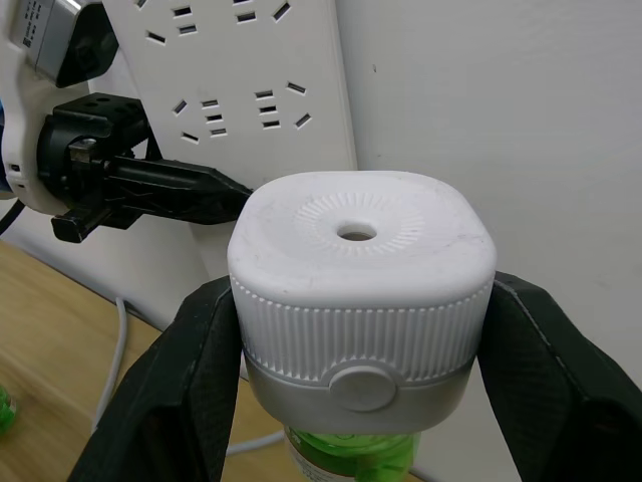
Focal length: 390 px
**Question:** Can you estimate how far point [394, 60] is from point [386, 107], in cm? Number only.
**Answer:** 2.0

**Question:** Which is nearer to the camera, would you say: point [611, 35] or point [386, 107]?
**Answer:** point [611, 35]

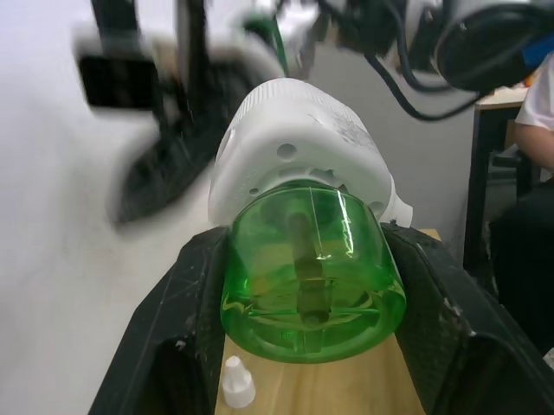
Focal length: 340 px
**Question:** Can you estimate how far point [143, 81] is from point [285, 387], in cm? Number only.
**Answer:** 25.9

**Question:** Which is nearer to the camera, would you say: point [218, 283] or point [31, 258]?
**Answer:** point [218, 283]

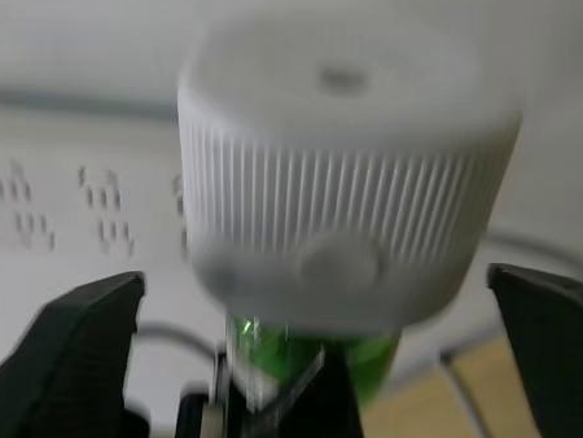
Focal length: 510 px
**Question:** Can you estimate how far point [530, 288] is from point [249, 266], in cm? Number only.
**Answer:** 4.6

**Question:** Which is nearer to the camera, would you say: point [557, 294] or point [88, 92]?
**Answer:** point [557, 294]

